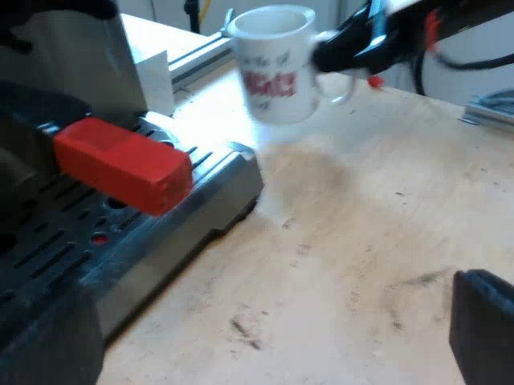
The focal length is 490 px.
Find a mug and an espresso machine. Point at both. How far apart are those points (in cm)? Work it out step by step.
Mug: at (277, 68), depth ≈ 45.6 cm
Espresso machine: at (80, 72), depth ≈ 39.2 cm
Gap across the image ≈ 16.0 cm
Depth gap = 45.6 - 39.2 = 6.4 cm
Distance = √(gap across the image² + depth gap²) = √(16.0² + 6.4²) = 17.2 cm
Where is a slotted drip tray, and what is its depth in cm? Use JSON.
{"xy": [161, 225], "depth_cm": 34.0}
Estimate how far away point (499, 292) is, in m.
0.099
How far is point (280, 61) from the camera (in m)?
0.451
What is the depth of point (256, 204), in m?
0.442
